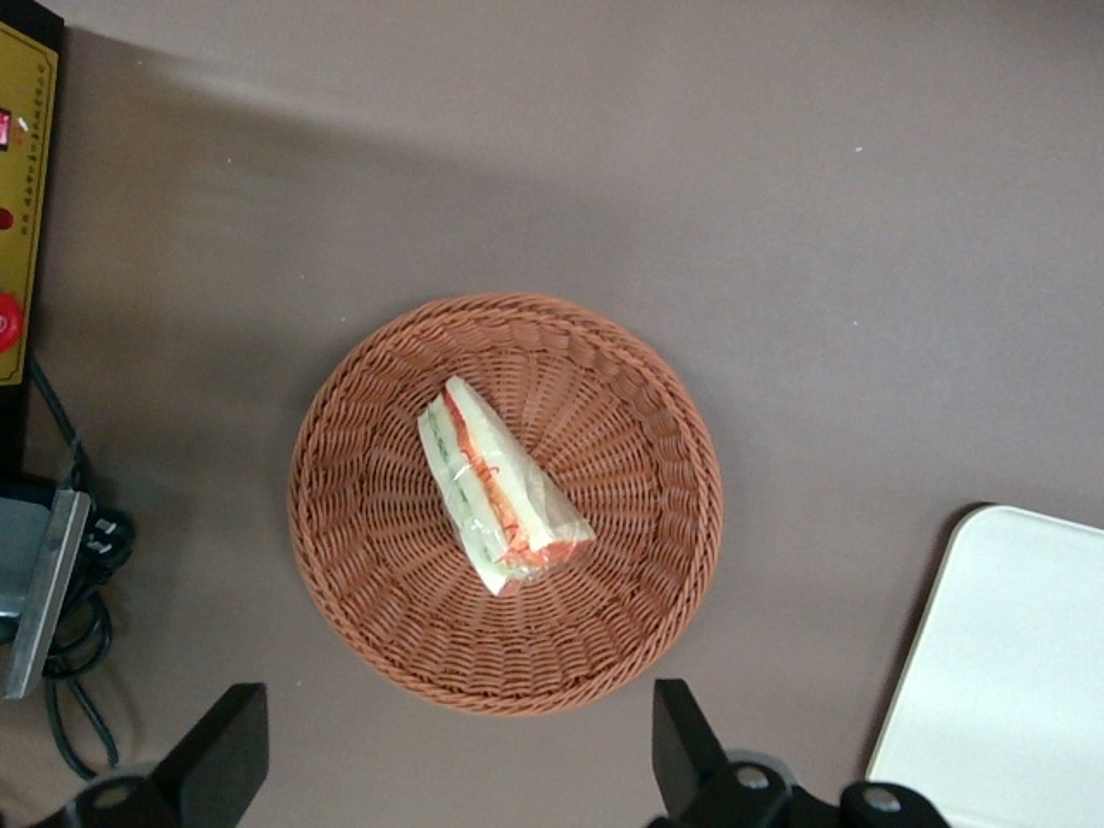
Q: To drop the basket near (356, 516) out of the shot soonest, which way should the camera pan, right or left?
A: right
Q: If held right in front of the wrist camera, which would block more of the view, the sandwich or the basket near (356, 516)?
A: the basket
